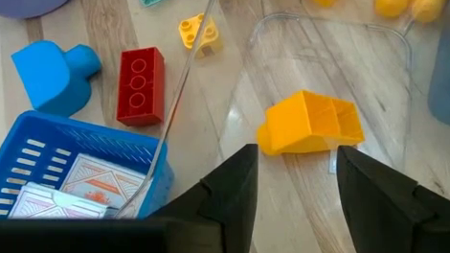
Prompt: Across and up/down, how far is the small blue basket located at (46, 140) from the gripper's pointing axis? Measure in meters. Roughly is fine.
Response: In gripper coordinates, pointing the fingers straight at the small blue basket located at (46, 140) calls for a shift of 0.18 m to the left and 0.05 m down.

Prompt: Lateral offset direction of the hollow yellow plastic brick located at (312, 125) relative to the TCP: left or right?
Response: Right, that's it.

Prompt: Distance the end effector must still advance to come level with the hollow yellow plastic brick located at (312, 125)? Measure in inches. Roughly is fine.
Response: Something like 3 in.

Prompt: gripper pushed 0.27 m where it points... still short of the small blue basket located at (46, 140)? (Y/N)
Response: N

